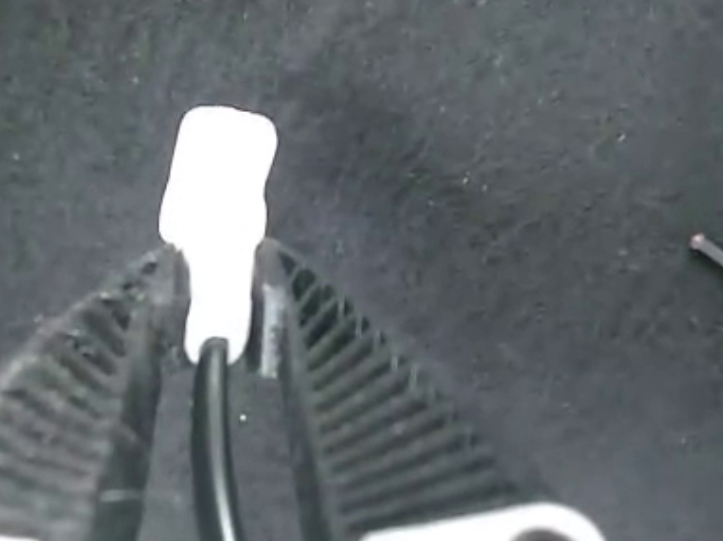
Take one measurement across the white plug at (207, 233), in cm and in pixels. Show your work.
Physical size ≈ 1.6 cm
Edges: (159, 226), (260, 242)
Size in the image = √((260 - 159)² + (242 - 226)²) = 102 px
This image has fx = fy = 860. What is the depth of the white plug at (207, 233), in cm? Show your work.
Depth = focal length × physical size / size in the image = 860 × 1.6 / 102 = 13.5 cm
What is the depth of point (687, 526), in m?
0.180
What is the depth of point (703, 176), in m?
0.171
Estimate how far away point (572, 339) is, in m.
0.174
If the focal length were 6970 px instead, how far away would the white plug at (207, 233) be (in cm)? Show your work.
Depth = focal length × physical size / size in the image = 6970 × 1.6 / 102 = 109.3 cm
